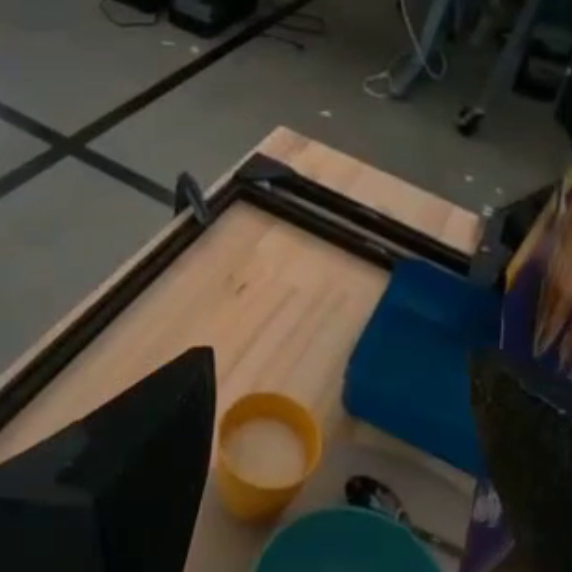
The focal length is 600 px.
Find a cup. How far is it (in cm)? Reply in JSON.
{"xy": [264, 454], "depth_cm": 46.7}
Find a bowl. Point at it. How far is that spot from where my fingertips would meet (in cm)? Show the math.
Where the fingertips would meet: at (351, 378), depth ≈ 11.0 cm
Bowl: at (348, 556), depth ≈ 46.6 cm
Ahead = object depth - fingertip depth = 46.6 - 11.0 = 35.6 cm
Right of the fingertips ≈ 3.1 cm
Down from the fingertips ≈ 20.1 cm
Straight-line distance = √(ahead² + right² + down²) = √(35.6² + 3.1² + 20.1²) = 41.0 cm
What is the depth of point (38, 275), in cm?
174.1
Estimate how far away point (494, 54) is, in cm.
332.2
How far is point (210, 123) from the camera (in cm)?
243.7
